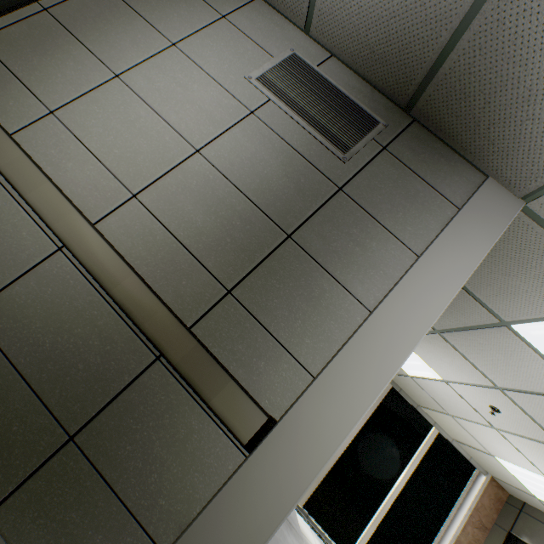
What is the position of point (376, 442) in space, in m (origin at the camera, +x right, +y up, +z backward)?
(2.35, -3.81, -6.08)

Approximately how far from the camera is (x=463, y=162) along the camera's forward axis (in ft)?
6.32

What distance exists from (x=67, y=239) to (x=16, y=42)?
5.23ft

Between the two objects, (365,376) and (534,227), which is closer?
(365,376)

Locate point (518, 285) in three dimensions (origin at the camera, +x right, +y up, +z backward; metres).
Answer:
(2.07, -0.11, -2.29)

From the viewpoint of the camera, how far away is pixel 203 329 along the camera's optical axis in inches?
56.4

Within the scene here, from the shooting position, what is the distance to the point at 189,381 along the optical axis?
1.31 m

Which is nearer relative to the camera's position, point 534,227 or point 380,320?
point 380,320

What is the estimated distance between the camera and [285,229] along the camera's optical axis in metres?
1.65

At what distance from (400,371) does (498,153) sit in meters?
4.85

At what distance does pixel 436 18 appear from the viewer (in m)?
1.52

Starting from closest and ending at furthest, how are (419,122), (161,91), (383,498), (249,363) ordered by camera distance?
(249,363) < (161,91) < (419,122) < (383,498)

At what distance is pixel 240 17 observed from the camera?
7.00 ft

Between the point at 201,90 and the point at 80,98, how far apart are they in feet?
2.55

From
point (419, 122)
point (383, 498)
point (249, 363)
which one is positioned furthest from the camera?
point (383, 498)

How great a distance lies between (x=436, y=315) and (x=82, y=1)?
329cm

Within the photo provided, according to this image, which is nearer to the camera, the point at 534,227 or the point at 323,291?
the point at 323,291

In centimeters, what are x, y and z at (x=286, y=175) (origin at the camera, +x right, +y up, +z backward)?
(10, 62, -176)

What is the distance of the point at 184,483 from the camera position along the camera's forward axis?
4.05ft

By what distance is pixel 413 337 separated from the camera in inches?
59.0

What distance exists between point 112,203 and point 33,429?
1181mm

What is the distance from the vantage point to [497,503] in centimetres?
580

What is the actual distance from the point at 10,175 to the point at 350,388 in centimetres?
219
